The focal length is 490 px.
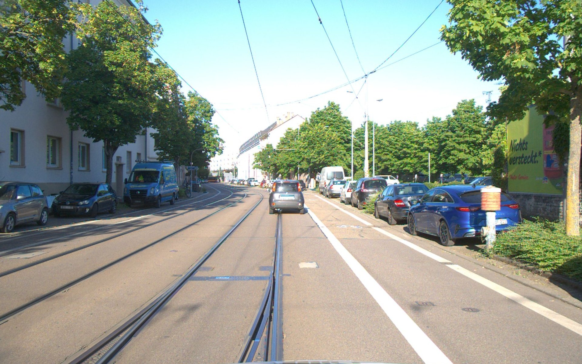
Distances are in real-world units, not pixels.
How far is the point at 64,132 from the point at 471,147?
179 feet

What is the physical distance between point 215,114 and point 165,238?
65.5m

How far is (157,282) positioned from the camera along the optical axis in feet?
24.7

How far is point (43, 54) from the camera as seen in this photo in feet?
47.8

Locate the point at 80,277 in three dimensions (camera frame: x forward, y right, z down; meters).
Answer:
(7.90, -3.48, 1.51)

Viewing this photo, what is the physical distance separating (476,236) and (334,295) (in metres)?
5.75

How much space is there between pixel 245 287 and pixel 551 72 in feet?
21.4

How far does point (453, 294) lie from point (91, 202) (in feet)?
59.3

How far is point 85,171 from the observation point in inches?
1197

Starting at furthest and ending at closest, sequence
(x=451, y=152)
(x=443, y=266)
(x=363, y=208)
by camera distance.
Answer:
(x=451, y=152) → (x=363, y=208) → (x=443, y=266)

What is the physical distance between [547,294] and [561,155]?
22.9 ft

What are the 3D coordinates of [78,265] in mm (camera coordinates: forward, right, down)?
(9224, -4097, 1547)

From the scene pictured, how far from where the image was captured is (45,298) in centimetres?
657

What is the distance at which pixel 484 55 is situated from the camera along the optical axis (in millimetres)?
8923

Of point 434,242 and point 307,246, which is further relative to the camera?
point 434,242

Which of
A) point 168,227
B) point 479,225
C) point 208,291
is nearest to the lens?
point 208,291

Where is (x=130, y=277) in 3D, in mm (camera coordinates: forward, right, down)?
(7938, -2682, 1514)

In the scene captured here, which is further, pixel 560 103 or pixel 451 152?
pixel 451 152

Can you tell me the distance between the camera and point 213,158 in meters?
77.2

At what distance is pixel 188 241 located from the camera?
41.3 ft

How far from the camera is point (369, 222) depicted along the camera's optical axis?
62.1 feet

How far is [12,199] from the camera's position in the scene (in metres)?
15.7

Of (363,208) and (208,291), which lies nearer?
(208,291)
